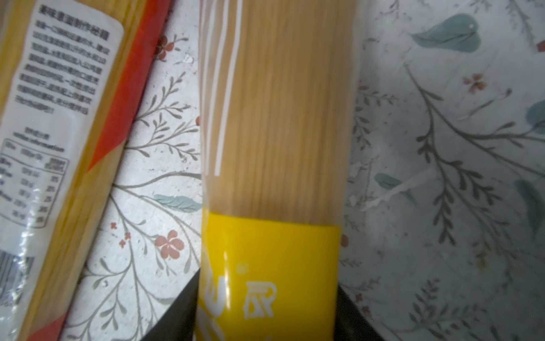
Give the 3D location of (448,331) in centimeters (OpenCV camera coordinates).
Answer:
(9.1, 7.6, 9.3)

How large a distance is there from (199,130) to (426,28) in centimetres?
13.0

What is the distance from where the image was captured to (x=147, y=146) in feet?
0.353

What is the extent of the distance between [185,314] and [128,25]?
0.388ft

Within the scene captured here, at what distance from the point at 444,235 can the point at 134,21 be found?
0.181m

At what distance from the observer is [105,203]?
4.23 inches

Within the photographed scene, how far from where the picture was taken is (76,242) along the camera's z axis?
0.096 meters

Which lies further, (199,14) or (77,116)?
(199,14)

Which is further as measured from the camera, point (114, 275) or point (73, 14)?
point (114, 275)

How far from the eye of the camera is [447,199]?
0.096m

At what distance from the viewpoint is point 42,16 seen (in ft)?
0.271

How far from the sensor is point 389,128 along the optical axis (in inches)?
3.90

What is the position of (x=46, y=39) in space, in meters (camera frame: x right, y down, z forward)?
(-0.095, -0.052, 0.084)

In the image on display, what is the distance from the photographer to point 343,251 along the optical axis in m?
0.098

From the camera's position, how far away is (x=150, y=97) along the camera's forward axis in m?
0.109

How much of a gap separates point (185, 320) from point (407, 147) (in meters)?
0.119

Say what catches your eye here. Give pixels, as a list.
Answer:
- yellow PASTATIME bag [274,118]
